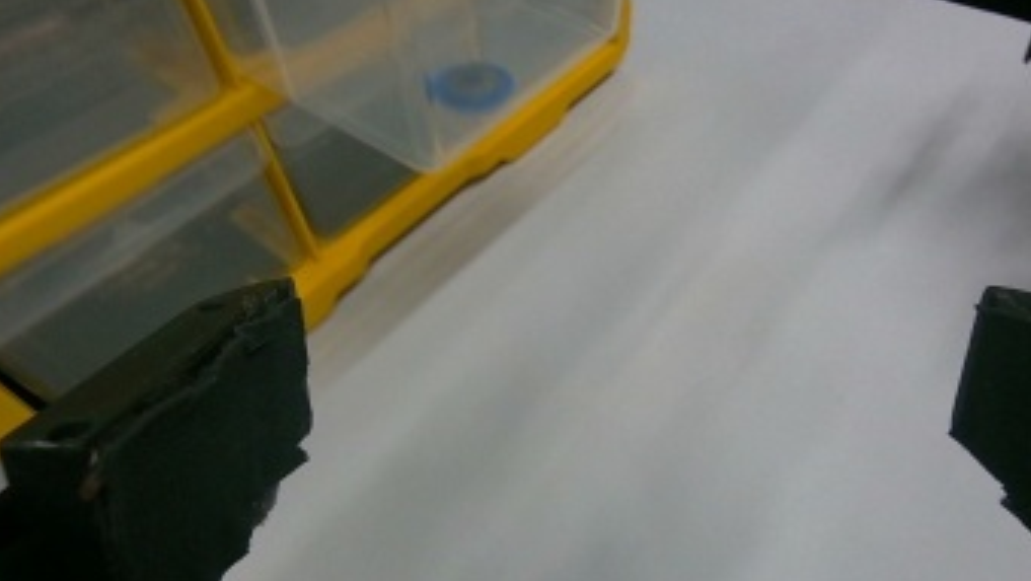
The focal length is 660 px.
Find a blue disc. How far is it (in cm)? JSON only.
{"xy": [472, 86], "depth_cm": 21.4}
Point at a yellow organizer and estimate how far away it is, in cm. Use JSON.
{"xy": [168, 162], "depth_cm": 23.0}
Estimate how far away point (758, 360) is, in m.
0.30
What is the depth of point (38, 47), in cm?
19.0
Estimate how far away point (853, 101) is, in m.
0.43
